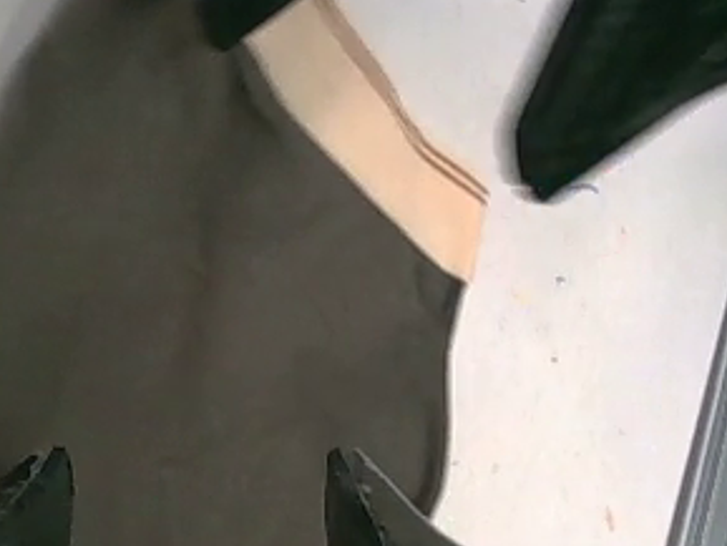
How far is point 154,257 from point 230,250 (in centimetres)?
2.7

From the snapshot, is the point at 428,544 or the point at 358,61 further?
the point at 358,61

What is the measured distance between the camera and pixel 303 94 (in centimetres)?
27.0

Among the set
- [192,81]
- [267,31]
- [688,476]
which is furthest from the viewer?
[688,476]

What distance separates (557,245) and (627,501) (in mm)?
110

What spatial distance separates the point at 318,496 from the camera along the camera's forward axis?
257 mm

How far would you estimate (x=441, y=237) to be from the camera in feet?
1.01

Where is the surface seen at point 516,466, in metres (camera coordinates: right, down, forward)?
(0.052, 0.067, 0.344)

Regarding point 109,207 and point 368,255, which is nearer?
point 109,207

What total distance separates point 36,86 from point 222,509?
4.17 inches

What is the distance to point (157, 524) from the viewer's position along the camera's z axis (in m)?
0.21

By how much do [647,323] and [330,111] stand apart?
0.22 meters

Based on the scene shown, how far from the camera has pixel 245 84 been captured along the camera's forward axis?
0.831 feet

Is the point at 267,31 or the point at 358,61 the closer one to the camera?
the point at 267,31

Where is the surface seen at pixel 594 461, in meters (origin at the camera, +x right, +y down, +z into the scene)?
(0.088, 0.073, 0.387)

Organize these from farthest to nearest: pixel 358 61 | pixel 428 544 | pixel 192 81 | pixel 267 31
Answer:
pixel 358 61 → pixel 267 31 → pixel 192 81 → pixel 428 544

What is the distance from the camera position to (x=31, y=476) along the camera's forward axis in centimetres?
12.4

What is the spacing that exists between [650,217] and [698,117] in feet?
0.30

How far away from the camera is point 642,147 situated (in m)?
0.46

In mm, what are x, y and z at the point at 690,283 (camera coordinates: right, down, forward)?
(153, 5, 480)

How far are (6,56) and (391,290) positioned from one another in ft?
0.43

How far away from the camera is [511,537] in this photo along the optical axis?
0.34 meters

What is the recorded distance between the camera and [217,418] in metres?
0.23
